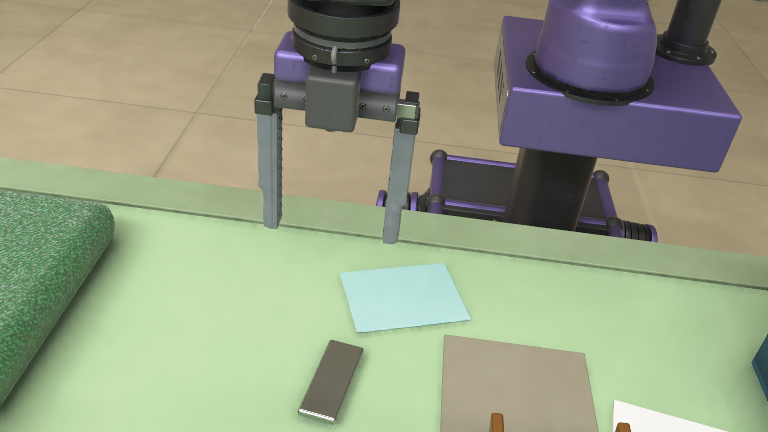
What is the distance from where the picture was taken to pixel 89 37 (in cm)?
304.2

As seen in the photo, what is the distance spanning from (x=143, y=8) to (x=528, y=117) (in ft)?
9.696

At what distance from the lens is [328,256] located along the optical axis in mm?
789

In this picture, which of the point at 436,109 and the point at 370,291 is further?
the point at 436,109

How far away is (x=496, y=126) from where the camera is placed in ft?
8.954

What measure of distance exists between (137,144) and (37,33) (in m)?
1.048

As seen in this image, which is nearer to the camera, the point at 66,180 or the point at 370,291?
the point at 370,291

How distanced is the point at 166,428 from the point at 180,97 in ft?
7.431

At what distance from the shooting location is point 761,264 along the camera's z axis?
0.841 meters

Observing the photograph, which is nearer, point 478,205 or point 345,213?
point 345,213

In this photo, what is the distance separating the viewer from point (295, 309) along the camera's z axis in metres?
0.718

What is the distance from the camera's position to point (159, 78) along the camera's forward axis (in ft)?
9.175

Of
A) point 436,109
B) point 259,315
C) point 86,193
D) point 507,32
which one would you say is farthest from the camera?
point 436,109

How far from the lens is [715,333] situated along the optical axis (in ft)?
2.446

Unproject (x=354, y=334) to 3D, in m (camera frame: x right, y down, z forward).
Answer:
(-0.029, 0.116, 0.698)

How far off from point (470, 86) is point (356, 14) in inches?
103.75

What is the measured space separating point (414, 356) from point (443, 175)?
0.635 metres

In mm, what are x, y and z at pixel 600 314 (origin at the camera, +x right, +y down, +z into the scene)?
(229, 104, 753)

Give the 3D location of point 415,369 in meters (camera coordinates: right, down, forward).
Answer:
(0.030, 0.144, 0.668)

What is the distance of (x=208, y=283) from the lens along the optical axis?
0.737 m

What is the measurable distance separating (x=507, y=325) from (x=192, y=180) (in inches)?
67.41

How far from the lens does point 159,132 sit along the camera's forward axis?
8.110 ft

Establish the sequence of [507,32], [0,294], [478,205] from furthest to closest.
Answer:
[478,205], [507,32], [0,294]
